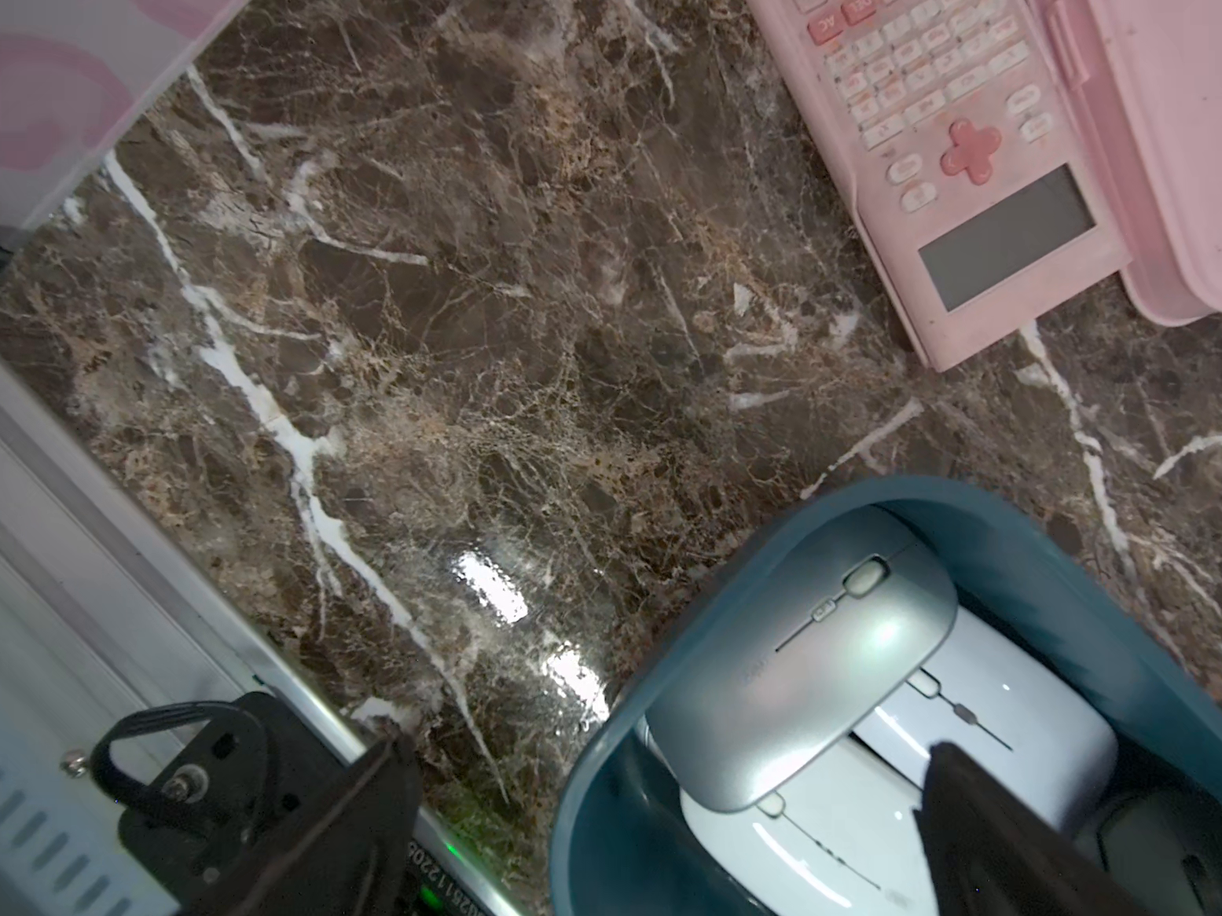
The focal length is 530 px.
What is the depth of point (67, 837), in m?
0.20
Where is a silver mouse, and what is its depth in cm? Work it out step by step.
Location: (850, 613)
Edge pixels: (674, 774), (925, 545)
Apparent span = sqrt((925 - 674)**2 + (774 - 545)**2) = 340 px
Real span ~ 10.7 cm
Depth = focal length * real span / apparent span = 530 * 10.7 / 340 = 16.7 cm
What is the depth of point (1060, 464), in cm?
20.1
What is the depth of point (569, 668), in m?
0.20
